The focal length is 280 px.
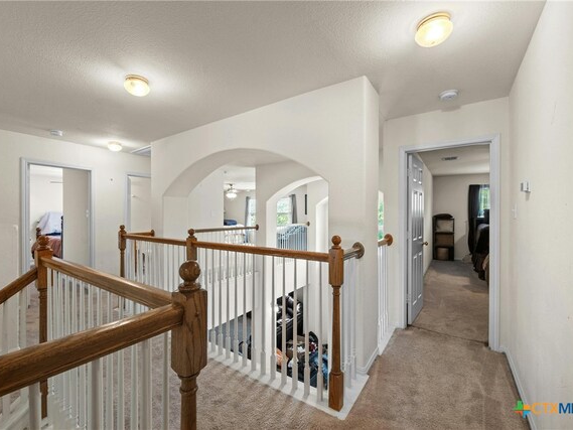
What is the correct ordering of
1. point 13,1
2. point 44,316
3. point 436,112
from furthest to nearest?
point 436,112
point 44,316
point 13,1

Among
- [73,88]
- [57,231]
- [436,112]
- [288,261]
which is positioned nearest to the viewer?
[73,88]

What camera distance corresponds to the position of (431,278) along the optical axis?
5455mm

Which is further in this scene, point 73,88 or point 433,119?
point 433,119

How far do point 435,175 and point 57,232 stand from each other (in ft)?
33.4

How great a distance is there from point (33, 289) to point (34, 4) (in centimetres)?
485

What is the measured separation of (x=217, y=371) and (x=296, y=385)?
2.20ft

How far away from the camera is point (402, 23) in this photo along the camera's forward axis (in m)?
1.61

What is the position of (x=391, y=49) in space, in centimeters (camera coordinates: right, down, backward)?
(69, -109, -186)

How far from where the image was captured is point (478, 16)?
156 centimetres

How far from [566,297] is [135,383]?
5.81 ft

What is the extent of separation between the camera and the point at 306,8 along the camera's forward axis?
1502mm

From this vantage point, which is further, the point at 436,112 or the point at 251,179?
the point at 251,179

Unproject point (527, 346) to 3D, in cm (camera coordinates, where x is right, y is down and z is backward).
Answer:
(154, 85, -184)

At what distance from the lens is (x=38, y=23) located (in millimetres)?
1568

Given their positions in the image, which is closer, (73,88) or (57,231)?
(73,88)

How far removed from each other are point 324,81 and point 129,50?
1.43 m

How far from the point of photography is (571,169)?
1.19 m

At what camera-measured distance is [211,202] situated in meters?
5.71

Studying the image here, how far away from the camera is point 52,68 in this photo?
6.70 ft

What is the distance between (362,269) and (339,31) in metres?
1.63

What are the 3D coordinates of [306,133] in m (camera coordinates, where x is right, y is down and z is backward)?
(0.18, -0.73, -2.49)

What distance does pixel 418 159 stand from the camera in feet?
11.7
